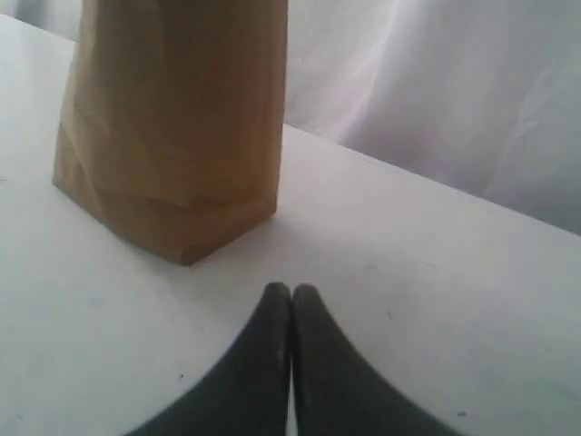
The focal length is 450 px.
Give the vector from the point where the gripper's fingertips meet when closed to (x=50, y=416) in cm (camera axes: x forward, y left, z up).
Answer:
(15.3, 14.4, -10.0)

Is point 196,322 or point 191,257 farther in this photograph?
point 191,257

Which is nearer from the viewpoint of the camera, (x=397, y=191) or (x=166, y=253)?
(x=166, y=253)

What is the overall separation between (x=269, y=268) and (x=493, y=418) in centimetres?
22.4

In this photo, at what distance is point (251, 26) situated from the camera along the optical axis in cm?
32.4

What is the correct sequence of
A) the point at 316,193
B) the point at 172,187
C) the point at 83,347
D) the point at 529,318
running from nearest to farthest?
the point at 83,347 < the point at 172,187 < the point at 529,318 < the point at 316,193

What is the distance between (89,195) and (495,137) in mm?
623

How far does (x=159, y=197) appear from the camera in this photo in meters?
0.381

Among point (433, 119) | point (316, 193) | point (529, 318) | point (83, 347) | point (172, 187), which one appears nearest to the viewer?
point (83, 347)

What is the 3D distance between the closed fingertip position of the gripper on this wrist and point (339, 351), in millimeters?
38

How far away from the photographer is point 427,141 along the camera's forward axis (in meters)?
0.799

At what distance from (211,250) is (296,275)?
0.288 feet

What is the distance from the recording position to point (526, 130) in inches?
28.26

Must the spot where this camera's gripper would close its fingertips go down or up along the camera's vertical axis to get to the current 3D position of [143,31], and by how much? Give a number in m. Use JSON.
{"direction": "up", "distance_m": 0.143}

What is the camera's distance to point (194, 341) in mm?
346

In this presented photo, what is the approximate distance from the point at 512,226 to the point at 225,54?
0.503 meters

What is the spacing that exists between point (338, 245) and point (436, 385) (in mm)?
188

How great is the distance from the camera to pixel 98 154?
38.6 cm

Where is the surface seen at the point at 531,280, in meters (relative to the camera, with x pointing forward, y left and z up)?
(0.522, -0.280, -0.094)

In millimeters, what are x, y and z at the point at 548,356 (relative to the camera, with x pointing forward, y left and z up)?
(411, -236, -144)

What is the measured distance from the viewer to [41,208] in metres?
0.458

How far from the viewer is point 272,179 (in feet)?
1.545

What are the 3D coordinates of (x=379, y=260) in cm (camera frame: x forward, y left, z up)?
(49.7, -10.0, -6.8)

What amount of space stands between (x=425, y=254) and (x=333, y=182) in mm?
183

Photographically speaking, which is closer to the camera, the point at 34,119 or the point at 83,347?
the point at 83,347

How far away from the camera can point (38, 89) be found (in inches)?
29.18

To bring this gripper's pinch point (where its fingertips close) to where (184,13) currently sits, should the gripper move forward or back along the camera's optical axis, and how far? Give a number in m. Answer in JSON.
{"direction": "forward", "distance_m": 0.170}
